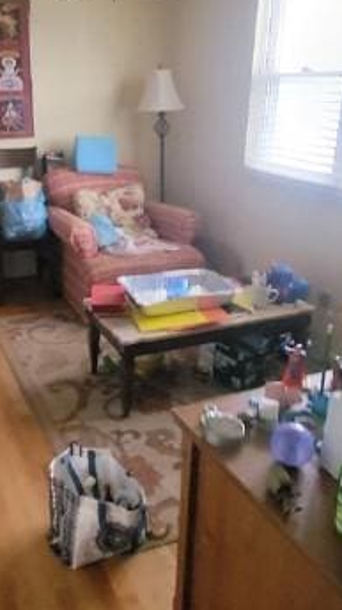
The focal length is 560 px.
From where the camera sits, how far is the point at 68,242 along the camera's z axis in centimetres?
337

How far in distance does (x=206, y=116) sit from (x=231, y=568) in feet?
10.9

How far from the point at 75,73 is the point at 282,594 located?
12.4 ft

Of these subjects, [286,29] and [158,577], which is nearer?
[158,577]

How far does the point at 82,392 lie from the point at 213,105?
2.30 metres

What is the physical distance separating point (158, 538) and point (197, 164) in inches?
115

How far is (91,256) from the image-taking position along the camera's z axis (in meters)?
3.20

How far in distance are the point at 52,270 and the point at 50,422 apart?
163cm

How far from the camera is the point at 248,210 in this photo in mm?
3705

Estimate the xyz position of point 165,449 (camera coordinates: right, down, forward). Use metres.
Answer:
(-0.04, 0.58, 2.31)

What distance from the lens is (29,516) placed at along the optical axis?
195 cm

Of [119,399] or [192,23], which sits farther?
[192,23]

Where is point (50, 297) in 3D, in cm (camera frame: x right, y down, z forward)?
(-87, -7, 386)

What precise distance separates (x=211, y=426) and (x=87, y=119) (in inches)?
135

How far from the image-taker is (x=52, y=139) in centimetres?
406

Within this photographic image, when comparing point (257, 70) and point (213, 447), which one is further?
point (257, 70)

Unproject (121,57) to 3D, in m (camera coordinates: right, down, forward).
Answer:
(-0.39, -1.90, 4.13)

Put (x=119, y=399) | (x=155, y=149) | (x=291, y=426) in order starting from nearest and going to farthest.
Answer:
1. (x=291, y=426)
2. (x=119, y=399)
3. (x=155, y=149)

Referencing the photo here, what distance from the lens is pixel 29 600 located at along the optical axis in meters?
1.65

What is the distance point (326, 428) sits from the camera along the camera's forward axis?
1.14m

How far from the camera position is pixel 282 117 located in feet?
11.2

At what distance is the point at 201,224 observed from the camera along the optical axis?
13.6ft

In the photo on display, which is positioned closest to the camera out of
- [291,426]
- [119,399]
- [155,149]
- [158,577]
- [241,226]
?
[291,426]
